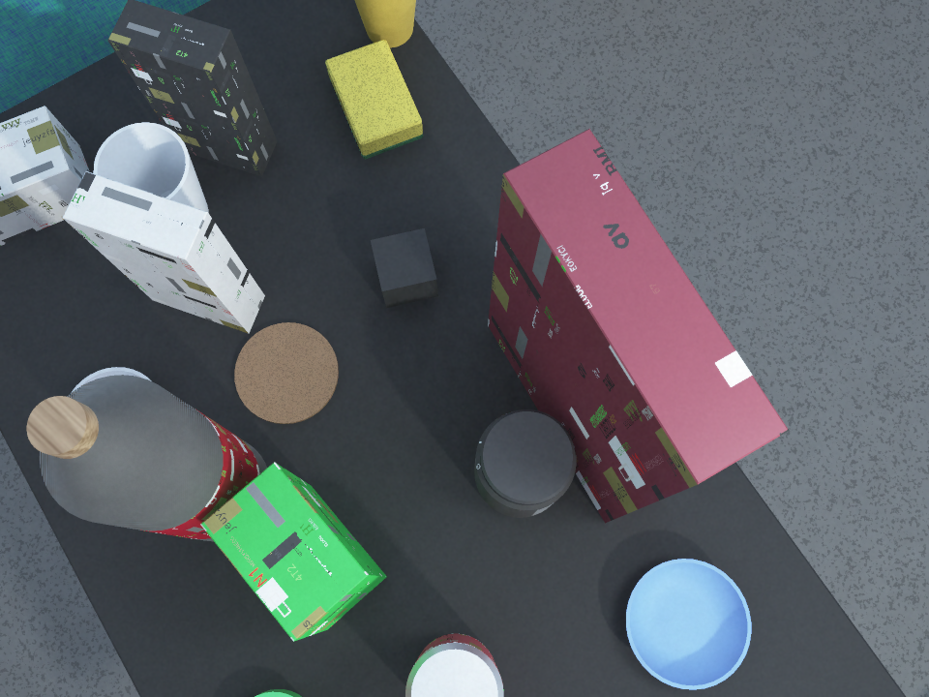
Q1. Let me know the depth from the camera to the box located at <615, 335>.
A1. 474 mm

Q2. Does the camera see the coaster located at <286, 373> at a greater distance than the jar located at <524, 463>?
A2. yes

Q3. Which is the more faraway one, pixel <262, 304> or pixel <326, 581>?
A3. pixel <262, 304>

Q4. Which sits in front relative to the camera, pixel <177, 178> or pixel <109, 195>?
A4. pixel <109, 195>

